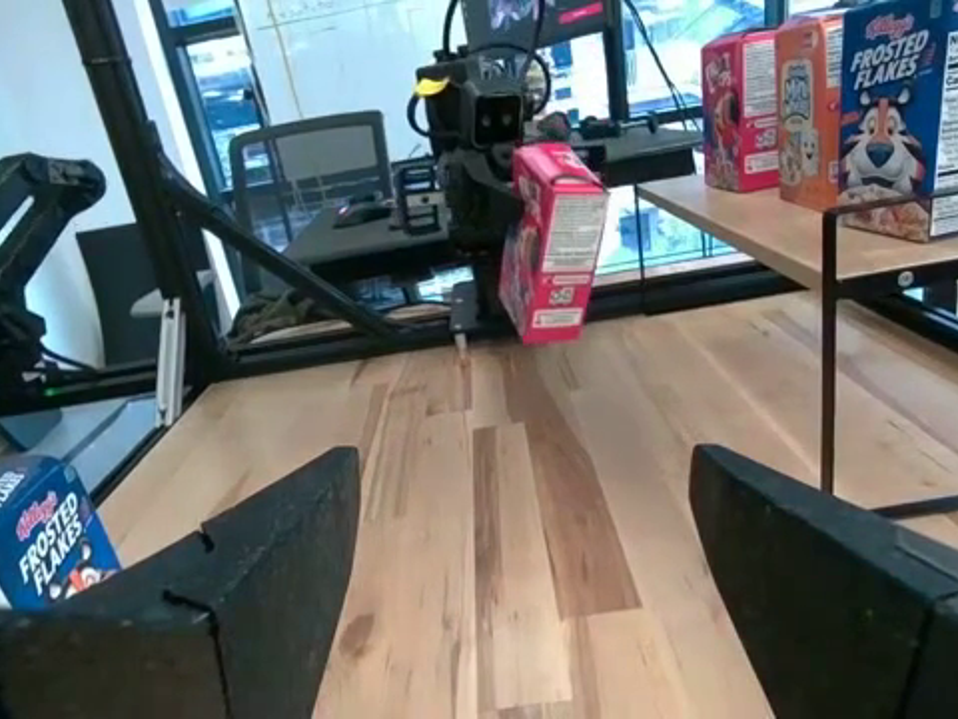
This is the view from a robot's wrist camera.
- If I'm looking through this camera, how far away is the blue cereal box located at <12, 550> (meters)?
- 0.29 m
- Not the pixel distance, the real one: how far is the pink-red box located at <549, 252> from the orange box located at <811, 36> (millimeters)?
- 217 mm
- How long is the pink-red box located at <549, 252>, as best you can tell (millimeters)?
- 138 mm
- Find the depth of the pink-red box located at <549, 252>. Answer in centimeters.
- 43 cm
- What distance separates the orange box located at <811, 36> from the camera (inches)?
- 16 in
